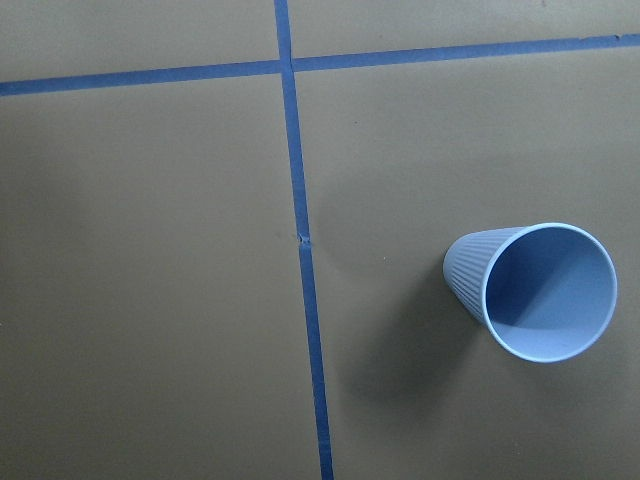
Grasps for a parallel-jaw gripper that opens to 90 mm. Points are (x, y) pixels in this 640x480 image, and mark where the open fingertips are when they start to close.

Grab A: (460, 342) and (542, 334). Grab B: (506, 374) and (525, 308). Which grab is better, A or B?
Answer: B

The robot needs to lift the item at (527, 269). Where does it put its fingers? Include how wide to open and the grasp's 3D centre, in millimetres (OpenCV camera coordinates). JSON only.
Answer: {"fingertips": [[459, 320], [559, 218]], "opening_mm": 90, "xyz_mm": [120, 17, 295]}

